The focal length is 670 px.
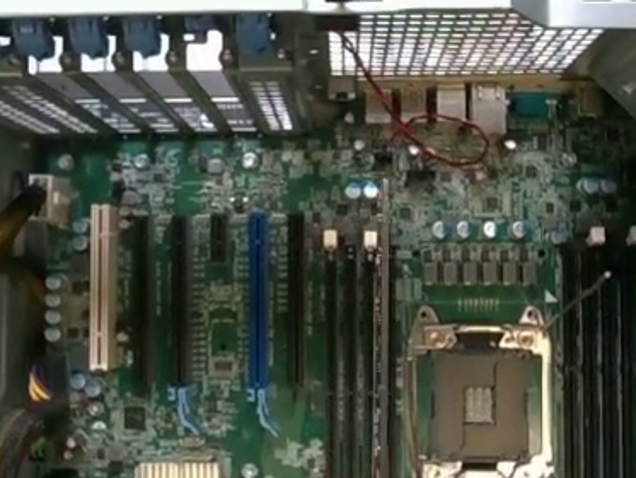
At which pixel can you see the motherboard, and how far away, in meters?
(297, 410), 0.356 meters

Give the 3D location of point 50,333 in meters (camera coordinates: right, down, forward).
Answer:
(-0.141, 0.050, 0.353)

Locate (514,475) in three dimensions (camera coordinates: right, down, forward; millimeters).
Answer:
(103, 124, 345)

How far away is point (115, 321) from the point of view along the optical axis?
0.360 metres

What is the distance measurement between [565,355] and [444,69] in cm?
16.2

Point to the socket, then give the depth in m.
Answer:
[481,410], 0.351 m

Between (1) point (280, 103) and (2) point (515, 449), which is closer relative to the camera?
(1) point (280, 103)

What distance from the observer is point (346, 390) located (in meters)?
0.353

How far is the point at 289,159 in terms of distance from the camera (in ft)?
1.201

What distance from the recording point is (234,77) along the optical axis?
0.267 metres

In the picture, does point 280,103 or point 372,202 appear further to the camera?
point 372,202

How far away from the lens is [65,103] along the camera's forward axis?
0.304 metres

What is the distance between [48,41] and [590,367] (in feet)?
0.977

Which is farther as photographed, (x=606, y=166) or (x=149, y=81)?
(x=606, y=166)

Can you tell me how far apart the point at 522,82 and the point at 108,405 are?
274mm

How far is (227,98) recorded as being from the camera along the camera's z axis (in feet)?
0.972

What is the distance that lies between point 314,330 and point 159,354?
85mm

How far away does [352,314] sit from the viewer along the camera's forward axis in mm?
356

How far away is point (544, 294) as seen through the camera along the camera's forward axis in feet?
1.165
